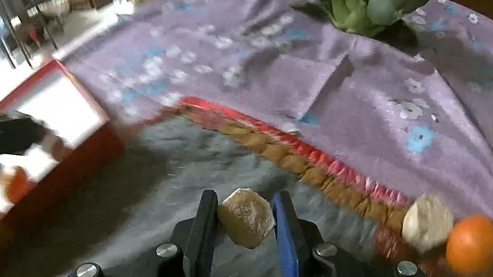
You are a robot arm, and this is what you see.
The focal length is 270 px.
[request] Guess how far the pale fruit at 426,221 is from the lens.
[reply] 10.9 centimeters
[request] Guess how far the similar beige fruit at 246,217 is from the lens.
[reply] 10.7 centimeters
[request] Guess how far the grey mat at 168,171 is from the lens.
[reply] 18.2 centimeters
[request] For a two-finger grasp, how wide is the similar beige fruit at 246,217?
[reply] 2.4 centimeters
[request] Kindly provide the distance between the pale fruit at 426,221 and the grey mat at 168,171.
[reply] 16.6 centimeters
